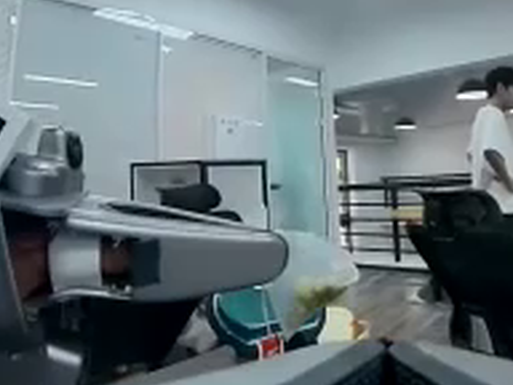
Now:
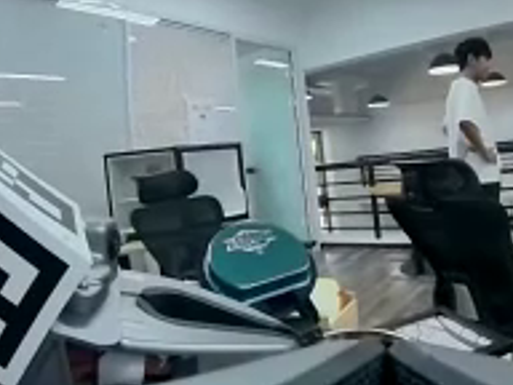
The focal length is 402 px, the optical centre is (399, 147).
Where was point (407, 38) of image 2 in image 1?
[437, 63]
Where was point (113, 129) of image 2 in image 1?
[141, 138]
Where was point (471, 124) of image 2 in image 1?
[496, 152]
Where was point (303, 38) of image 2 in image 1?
[333, 59]
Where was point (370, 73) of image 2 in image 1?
[398, 96]
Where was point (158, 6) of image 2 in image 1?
[192, 21]
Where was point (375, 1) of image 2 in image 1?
[406, 25]
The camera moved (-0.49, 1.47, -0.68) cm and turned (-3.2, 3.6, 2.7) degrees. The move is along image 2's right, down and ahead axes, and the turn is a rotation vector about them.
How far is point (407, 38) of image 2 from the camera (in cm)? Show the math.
In image 1: (437, 63)
Lens distortion: small
Corrected for the turn = (437, 63) rotated by (3.2, -3.6, -2.7) degrees = (407, 38)
Shift in x = 407 − 407 = 0 px, too small to triangulate
Estimated depth ≈ 411.6 cm
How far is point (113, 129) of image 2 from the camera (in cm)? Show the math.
In image 1: (141, 138)
Lens distortion: too large to triangulate
Estimated depth ≈ 260.0 cm
